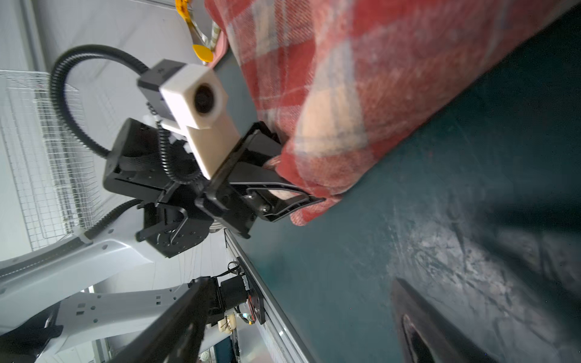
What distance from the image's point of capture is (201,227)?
0.263 metres

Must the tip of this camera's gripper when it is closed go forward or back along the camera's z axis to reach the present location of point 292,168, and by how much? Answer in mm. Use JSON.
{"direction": "forward", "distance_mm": 40}

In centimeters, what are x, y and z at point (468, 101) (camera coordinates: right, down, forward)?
(8.6, -3.6, 10.0)

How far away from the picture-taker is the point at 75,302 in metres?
0.319

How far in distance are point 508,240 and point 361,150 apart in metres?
0.076

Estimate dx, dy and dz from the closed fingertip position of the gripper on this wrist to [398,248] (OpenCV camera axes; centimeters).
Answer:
(7.3, -0.6, 4.6)

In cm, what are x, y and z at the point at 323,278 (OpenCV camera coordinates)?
(3.4, 10.1, 22.3)

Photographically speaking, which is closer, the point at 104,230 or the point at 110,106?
the point at 104,230

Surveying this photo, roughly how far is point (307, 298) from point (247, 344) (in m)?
0.497

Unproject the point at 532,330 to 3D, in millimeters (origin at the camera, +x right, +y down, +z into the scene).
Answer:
(106, 62, 90)

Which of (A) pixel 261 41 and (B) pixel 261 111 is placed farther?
(B) pixel 261 111

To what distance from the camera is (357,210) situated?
0.170 metres

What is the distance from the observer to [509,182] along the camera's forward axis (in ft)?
0.299

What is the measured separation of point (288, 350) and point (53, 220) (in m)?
0.703

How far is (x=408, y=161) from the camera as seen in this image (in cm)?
12.9

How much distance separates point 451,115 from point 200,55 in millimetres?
551

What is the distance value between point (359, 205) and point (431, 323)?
10.5 centimetres

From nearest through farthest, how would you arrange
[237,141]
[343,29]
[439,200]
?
1. [343,29]
2. [439,200]
3. [237,141]

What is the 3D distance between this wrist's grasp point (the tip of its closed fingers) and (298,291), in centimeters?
20.8

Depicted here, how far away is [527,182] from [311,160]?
0.312 feet

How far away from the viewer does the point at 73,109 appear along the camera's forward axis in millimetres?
553

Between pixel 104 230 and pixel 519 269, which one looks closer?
pixel 519 269

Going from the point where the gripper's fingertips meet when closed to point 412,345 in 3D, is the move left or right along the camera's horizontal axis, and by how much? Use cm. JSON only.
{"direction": "right", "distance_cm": 4.5}

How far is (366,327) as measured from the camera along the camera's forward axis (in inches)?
6.89

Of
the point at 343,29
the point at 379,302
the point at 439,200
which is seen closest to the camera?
the point at 343,29

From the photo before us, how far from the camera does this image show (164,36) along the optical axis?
24.60 inches

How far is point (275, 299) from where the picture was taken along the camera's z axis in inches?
14.76
